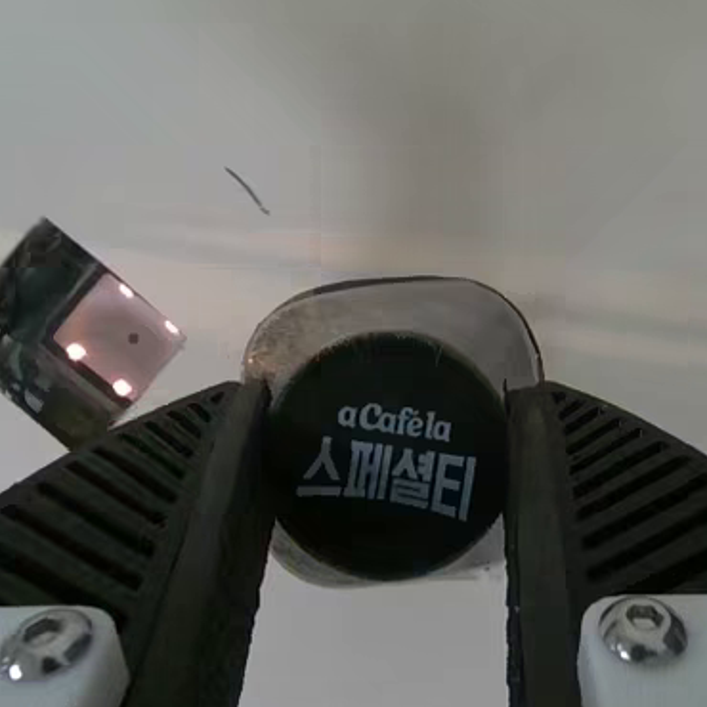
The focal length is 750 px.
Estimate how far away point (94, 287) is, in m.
0.273
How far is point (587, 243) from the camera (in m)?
0.280
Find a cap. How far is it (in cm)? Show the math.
Position in the image: (386, 541)
Edge pixels: (386, 333), (386, 578)
Size in the image = 578 - 333 = 245 px
Real size ≈ 3.6 cm
Depth = focal length · real size / size in the image = 750 · 3.6 / 245 = 11.0 cm
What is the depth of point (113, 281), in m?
0.274
